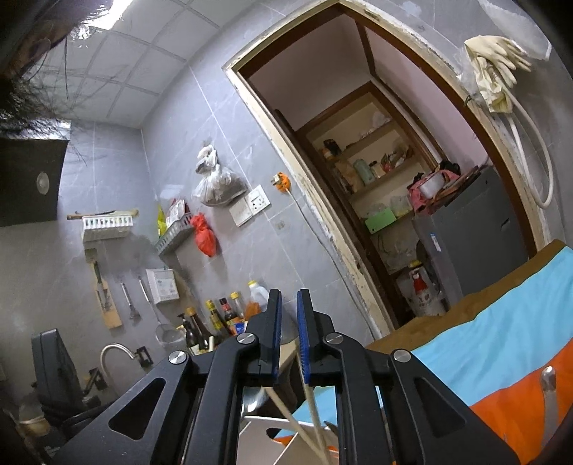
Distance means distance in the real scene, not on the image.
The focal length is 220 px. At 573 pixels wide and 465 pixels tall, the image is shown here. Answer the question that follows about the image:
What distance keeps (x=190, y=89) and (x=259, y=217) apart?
888 mm

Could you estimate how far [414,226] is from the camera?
1.248m

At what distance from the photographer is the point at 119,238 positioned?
0.818 meters

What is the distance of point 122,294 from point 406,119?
89.80 inches

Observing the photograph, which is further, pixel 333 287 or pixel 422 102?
pixel 422 102

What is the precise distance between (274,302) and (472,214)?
109.5cm

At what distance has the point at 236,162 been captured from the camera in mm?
834

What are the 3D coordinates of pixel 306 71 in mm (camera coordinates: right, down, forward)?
(196, -1497, 1546)

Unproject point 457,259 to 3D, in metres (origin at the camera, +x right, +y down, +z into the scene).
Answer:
(0.799, 0.095, 0.783)

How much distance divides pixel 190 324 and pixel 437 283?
154.0 cm

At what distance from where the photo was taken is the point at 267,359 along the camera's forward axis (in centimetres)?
6.9

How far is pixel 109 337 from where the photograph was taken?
0.576 metres

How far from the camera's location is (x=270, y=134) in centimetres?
76.5

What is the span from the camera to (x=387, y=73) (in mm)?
1202

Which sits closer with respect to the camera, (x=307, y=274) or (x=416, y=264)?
(x=307, y=274)

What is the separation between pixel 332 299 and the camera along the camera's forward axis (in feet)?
2.335

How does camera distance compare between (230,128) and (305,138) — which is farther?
(305,138)

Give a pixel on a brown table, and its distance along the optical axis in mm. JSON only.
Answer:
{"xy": [422, 329], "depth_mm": 299}
